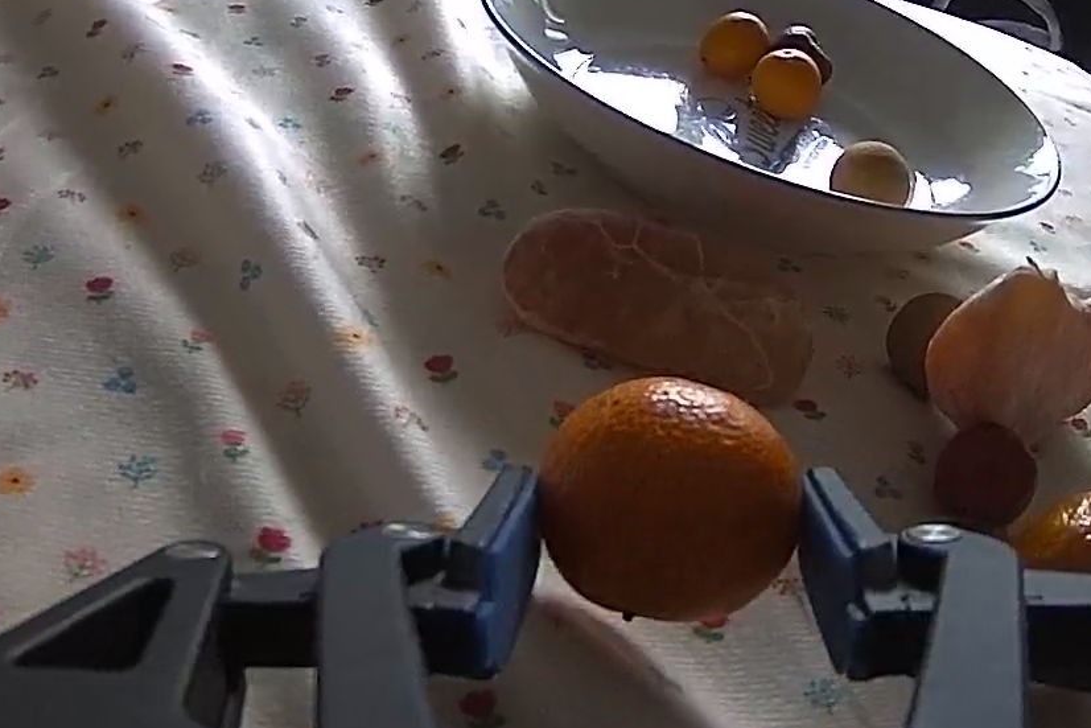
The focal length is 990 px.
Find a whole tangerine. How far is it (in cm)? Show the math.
Pixel: (668, 496)
Endpoints: (668, 378), (668, 621)
Apparent size = 621 - 378 = 243 px
Physical size ≈ 3.5 cm
Depth = focal length * physical size / apparent size = 990 * 3.5 / 243 = 14.3 cm
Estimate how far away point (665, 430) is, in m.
0.135
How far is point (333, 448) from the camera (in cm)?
17.7
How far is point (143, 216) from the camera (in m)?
0.218
